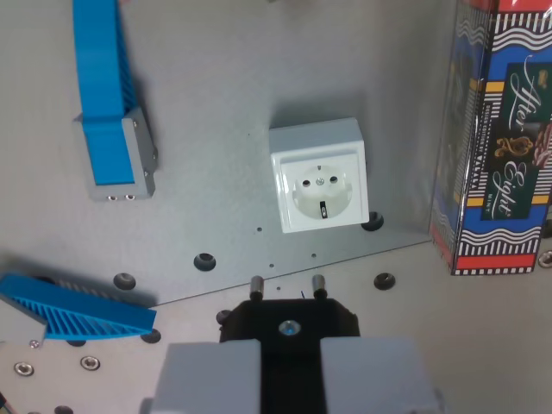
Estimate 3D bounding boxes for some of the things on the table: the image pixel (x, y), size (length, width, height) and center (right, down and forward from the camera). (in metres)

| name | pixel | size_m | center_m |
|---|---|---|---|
| white power socket | [319, 169] | [0.061, 0.060, 0.049] | [0.029, -0.024, 0.366] |

